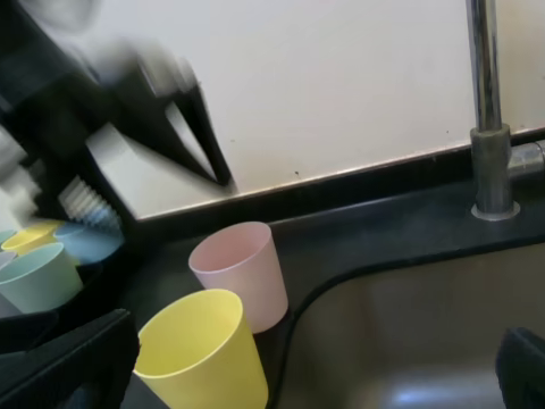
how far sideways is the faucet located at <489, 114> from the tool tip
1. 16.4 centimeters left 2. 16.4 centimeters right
2
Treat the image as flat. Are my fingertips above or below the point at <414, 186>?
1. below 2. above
1
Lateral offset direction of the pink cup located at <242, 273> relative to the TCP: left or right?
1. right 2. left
2
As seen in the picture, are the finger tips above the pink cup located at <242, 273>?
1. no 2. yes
1
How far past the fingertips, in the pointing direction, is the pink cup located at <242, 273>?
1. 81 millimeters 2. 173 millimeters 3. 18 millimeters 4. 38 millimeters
2
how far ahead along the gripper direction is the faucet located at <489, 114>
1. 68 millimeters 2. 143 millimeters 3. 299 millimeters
3
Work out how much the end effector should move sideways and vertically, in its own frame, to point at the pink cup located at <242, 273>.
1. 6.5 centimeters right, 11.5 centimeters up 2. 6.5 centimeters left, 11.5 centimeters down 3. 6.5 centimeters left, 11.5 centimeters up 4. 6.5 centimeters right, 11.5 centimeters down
2
